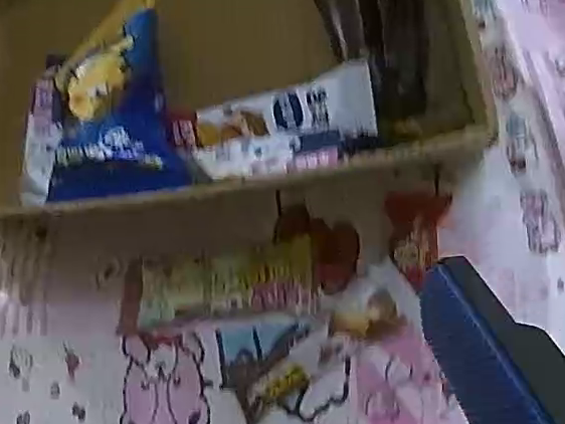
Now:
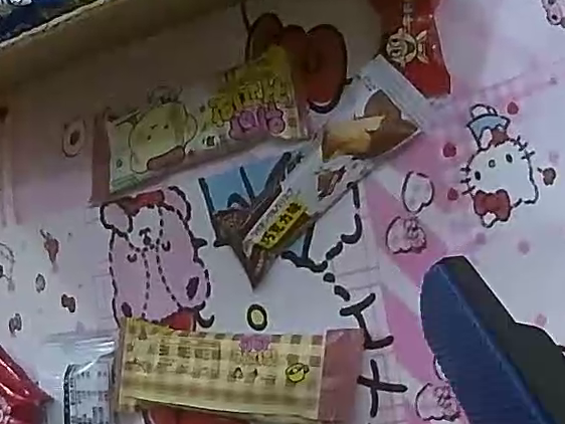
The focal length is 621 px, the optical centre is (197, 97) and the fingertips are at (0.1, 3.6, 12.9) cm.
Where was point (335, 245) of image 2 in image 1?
[323, 404]
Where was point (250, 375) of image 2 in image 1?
out of view
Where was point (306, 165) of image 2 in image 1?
[312, 338]
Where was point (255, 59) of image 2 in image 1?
[282, 242]
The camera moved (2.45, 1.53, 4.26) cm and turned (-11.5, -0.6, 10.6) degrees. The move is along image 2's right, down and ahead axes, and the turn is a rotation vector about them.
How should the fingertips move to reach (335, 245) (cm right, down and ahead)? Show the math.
Match in image 1: (323, 404)
Lens distortion: too large to triangulate
Depth by eye ≈ 20.0 cm
Right of the camera ≈ 4.6 cm
Down from the camera ≈ 5.0 cm
Offset = (right, down, depth) - fingertips = (4.6, 5.0, 20.0) - (0.1, 3.6, 12.9) = (4.5, 1.4, 7.1) cm
Is that point where the fingertips would close? no
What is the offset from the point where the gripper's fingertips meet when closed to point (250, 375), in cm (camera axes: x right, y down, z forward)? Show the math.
Match in image 1: out of view, so can't triangulate
Depth by eye ≈ 19.2 cm
Right of the camera ≈ 1.8 cm
Down from the camera ≈ 9.3 cm
Offset = (right, down, depth) - fingertips = (1.8, 9.3, 19.2) - (0.1, 3.6, 12.9) = (1.7, 5.7, 6.3) cm
Is that point where the fingertips would close? no
